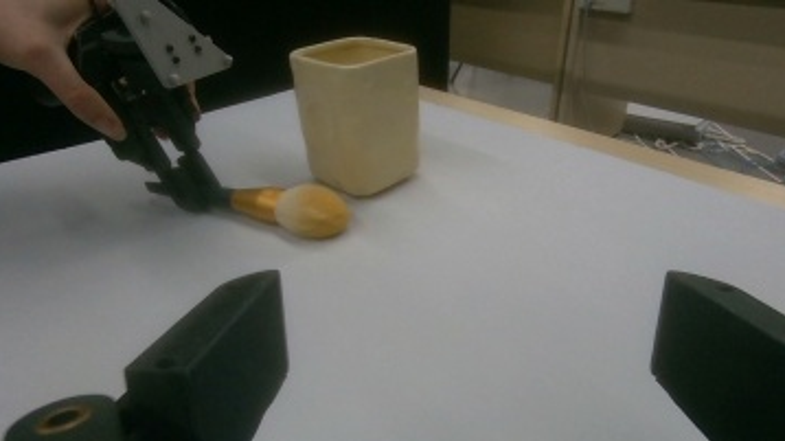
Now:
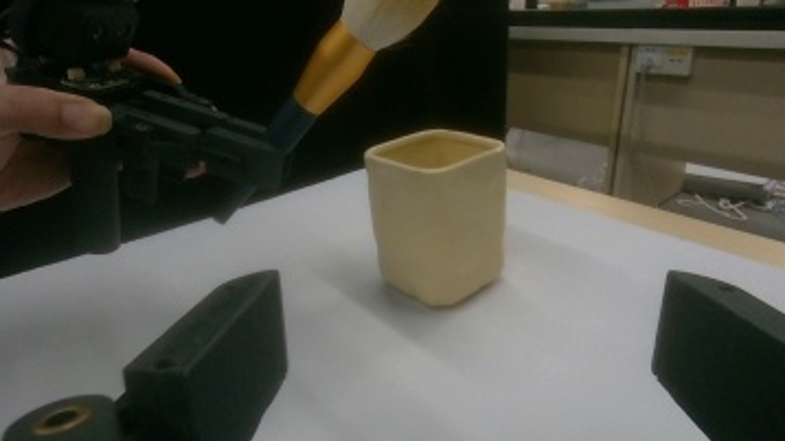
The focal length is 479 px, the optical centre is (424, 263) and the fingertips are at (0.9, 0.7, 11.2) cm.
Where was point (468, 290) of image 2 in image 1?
[385, 183]
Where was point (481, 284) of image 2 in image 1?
[398, 178]
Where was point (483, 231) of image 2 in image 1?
[397, 127]
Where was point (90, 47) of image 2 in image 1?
out of view
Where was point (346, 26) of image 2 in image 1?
out of view
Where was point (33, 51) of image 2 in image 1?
out of view
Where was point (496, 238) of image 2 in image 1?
[411, 135]
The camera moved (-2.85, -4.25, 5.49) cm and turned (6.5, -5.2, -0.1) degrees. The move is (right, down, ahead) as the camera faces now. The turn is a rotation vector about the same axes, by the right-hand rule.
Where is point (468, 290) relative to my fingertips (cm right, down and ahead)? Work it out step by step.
Match in image 1: (385, 183)
Lens distortion: small
With the camera's turn undone = (385, 183) rotated by (-6.5, 5.2, 0.1) degrees = (429, 238)
Parallax in y = 238 − 290 = -52 px
Pixels from centre = 238 − 263 = -25 px
Depth = (focal length × move down − pixels from centre × move ahead) ÷ parallax = (479 × (-4.25) − (-25) × 5.49) ÷ (-52) = (-2035.75 − (-137.25)) ÷ (-52) = -1898.5 ÷ (-52) = 36.5 cm
Right of the camera = (x − centre x) × depth ÷ focal length = (468 − 424) × 36.5 ÷ 479 = 3.4 cm
Down from the camera = (y − centre y) × depth ÷ focal length = (290 − 263) × 36.5 ÷ 479 = 2.1 cm
From the fingertips = (right, down, depth) − fingertips = (3.4, 2.1, 36.5) − (0.9, 0.7, 11.2) = (2.5, 1.4, 25.3) cm
Would the fingertips close on that exact spot? no
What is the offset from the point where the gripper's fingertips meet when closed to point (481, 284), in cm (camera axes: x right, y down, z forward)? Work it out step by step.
Match in image 1: (398, 178)
Lens distortion: small
With the camera's turn undone = (398, 178) rotated by (-6.5, 5.2, 0.1) degrees = (442, 233)
Parallax in y = 233 − 284 = -51 px
Pixels from centre = 233 − 263 = -30 px
Depth = (focal length × move down − pixels from centre × move ahead) ÷ parallax = (479 × (-4.25) − (-30) × 5.49) ÷ (-51) = (-2035.75 − (-164.7)) ÷ (-51) = -1871.05 ÷ (-51) = 36.7 cm
Right of the camera = (x − centre x) × depth ÷ focal length = (481 − 424) × 36.7 ÷ 479 = 4.4 cm
Down from the camera = (y − centre y) × depth ÷ focal length = (284 − 263) × 36.7 ÷ 479 = 1.6 cm
From the fingertips = (right, down, depth) − fingertips = (4.4, 1.6, 36.7) − (0.9, 0.7, 11.2) = (3.5, 0.9, 25.5) cm
Would the fingertips close on that exact spot? no
